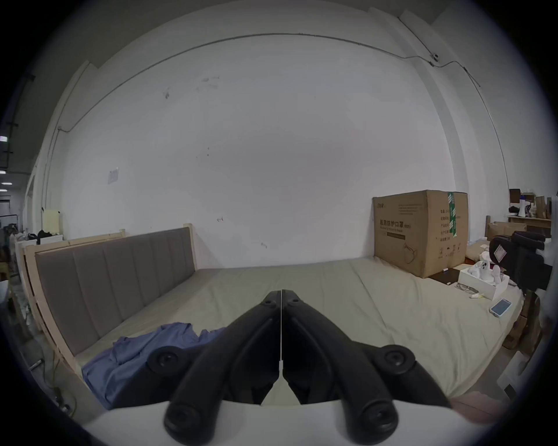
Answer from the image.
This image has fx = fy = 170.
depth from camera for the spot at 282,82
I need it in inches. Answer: 46.4
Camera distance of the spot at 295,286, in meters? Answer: 0.853
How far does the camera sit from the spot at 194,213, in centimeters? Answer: 124.0
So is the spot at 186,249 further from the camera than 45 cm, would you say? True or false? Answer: True.
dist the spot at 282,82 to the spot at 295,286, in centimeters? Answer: 169.9
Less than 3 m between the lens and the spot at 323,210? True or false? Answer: True.
